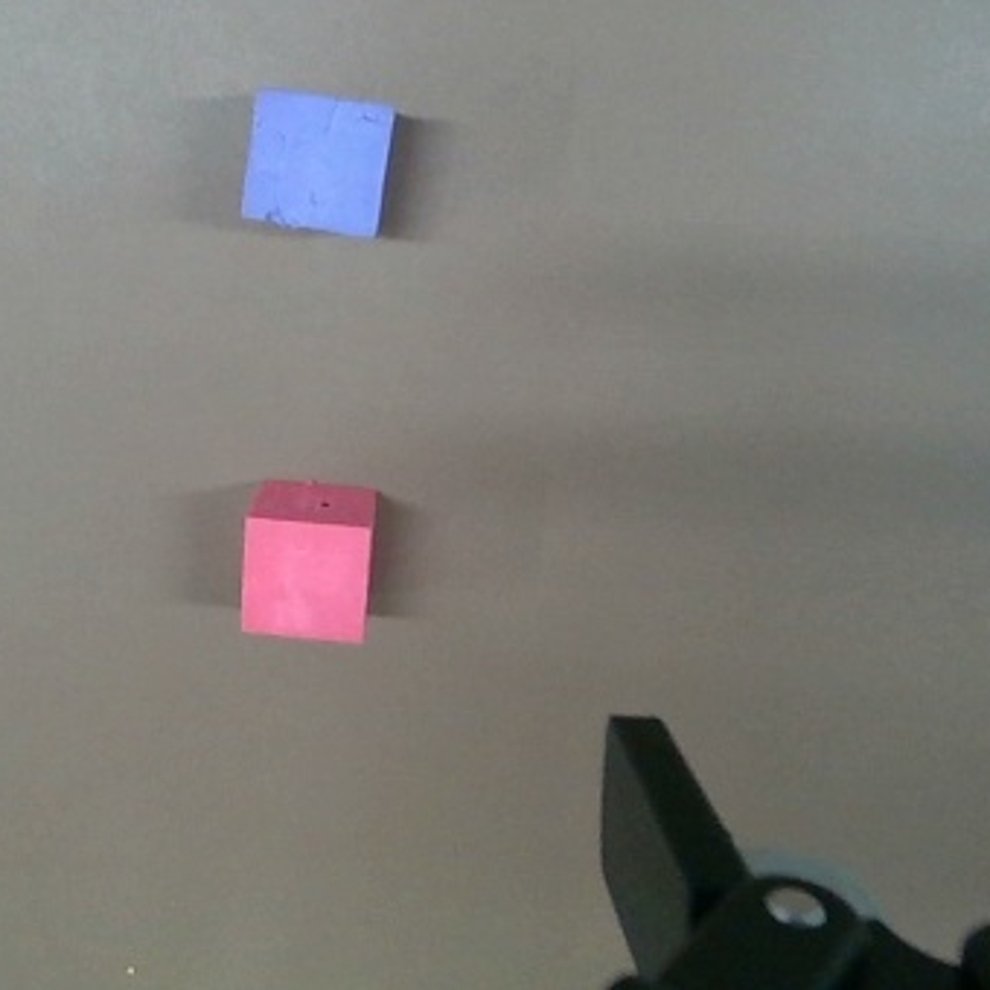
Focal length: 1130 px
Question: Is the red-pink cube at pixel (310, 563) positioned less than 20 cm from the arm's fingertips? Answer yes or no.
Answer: no

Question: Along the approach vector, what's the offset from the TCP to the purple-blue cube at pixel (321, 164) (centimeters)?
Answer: about 35.0 cm

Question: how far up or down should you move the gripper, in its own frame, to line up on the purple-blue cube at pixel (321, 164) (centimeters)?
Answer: 11.6 cm up

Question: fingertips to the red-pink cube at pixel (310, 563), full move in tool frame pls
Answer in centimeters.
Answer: 0.7 cm left, then 7.0 cm down, then 36.9 cm forward

